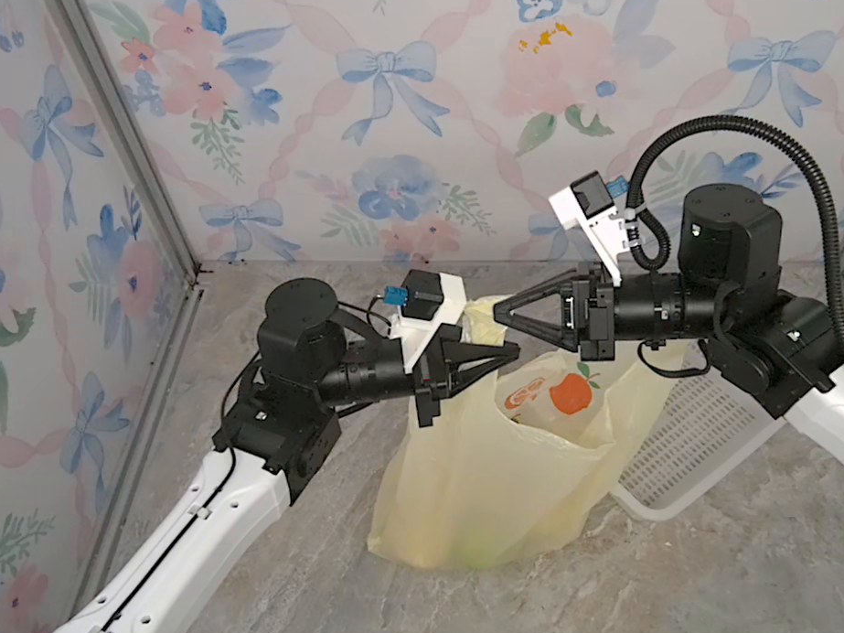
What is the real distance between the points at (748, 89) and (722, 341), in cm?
66.0
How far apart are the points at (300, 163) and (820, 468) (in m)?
0.92
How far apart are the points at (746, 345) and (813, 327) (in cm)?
4.9
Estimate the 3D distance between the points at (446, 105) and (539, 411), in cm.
48.3
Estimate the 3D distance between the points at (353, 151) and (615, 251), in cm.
65.3
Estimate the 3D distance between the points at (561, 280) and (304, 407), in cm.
24.3
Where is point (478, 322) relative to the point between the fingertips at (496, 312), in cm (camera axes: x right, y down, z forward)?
-1.6, 0.9, -0.2
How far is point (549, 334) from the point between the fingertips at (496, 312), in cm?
5.1
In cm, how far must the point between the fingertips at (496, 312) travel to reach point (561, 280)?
6.8
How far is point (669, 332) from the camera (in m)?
0.56
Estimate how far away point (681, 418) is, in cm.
103.1
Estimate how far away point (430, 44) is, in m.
0.96
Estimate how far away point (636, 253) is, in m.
0.57
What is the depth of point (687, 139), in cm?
48.3
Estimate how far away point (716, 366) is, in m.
0.54
